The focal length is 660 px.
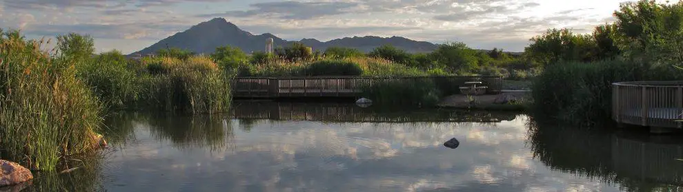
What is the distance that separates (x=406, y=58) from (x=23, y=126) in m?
33.9

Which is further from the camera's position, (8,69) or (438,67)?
(438,67)

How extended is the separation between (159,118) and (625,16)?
82.5ft

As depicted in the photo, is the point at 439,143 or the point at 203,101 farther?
the point at 203,101

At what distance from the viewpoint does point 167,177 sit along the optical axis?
894cm

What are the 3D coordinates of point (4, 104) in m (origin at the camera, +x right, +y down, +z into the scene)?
(-4.63, 0.12, 9.05)

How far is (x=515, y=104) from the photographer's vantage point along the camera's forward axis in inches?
727

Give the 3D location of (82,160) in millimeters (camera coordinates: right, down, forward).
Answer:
(-3989, 988, 10148)

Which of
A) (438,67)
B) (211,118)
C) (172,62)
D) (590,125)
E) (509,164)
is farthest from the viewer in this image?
(438,67)

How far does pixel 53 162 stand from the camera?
365 inches

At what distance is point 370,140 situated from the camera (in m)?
12.4

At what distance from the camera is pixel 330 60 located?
30.0 meters

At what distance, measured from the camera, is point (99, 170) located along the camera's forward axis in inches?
373

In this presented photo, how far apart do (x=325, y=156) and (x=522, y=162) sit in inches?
119

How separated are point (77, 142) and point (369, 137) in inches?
207

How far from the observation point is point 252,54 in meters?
43.5

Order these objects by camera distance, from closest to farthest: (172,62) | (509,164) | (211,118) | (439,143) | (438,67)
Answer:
1. (509,164)
2. (439,143)
3. (211,118)
4. (172,62)
5. (438,67)

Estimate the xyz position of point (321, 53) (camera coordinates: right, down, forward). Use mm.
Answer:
(-1240, -2606, 40156)

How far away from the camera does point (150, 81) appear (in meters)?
20.2

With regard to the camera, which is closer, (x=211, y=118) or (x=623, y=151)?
(x=623, y=151)

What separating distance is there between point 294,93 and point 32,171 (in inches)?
567

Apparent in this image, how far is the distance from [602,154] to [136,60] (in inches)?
1156

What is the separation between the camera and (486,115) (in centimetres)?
1723
